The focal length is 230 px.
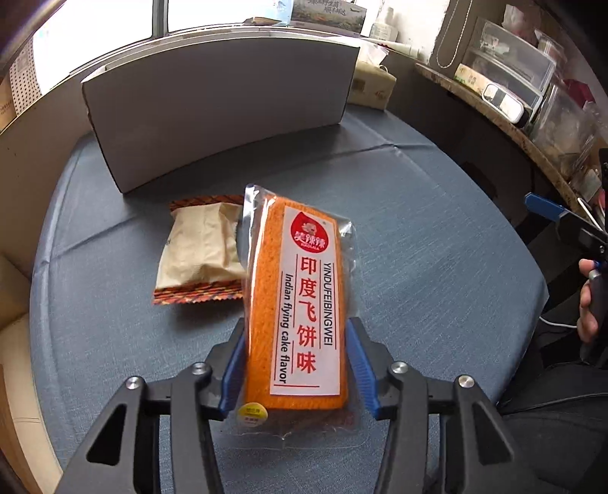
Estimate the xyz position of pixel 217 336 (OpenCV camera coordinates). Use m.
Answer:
(-0.048, 0.042, 0.125)

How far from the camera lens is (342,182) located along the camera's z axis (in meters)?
0.209

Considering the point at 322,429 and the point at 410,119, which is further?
the point at 410,119

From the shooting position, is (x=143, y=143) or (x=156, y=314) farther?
(x=143, y=143)

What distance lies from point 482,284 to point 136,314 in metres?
0.284

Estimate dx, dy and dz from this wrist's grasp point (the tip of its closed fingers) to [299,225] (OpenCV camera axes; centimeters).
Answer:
(0.0, -5.8, 1.4)

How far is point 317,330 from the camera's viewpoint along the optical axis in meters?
0.118

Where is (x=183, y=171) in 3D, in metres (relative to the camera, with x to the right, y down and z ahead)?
(-0.112, -0.089, 0.192)

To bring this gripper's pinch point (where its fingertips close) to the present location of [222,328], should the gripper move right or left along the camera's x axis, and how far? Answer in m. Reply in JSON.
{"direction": "left", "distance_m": 0.045}

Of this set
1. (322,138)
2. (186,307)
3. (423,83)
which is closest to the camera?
(186,307)

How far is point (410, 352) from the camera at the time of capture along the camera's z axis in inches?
5.30

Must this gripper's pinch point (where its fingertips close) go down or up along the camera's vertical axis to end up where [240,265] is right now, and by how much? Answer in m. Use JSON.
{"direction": "up", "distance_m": 0.034}

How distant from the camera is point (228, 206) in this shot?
154 millimetres

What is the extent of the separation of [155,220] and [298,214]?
0.114 m

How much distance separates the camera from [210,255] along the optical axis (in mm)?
128

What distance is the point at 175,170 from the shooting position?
191mm

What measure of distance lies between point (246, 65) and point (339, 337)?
0.745 feet

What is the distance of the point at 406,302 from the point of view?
0.153 meters

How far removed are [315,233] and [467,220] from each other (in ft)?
0.659

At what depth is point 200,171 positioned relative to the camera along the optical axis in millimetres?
194

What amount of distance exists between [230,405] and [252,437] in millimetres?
52

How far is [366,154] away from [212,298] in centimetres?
23.0

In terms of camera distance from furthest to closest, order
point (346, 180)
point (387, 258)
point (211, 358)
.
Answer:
point (346, 180) > point (387, 258) > point (211, 358)

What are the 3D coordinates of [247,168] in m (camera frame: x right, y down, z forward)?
(-0.050, -0.089, 0.202)

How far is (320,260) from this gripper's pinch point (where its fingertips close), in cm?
3.9

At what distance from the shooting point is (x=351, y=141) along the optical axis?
10.11 inches

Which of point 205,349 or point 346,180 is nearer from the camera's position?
point 205,349
